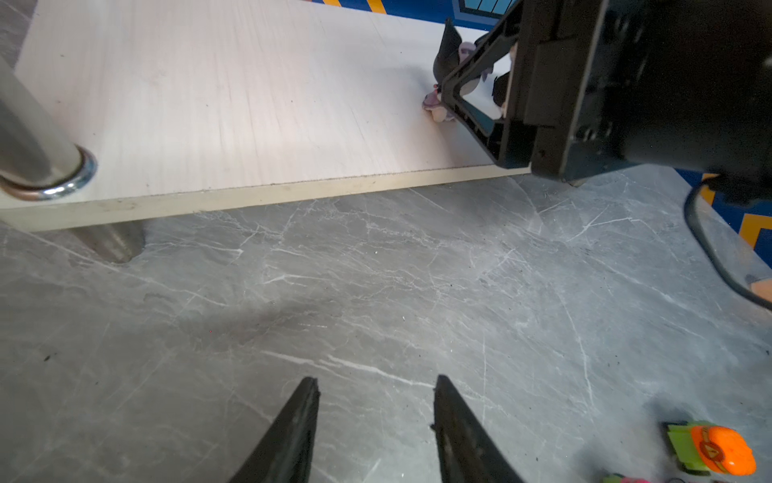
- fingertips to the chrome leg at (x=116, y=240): 166 millimeters
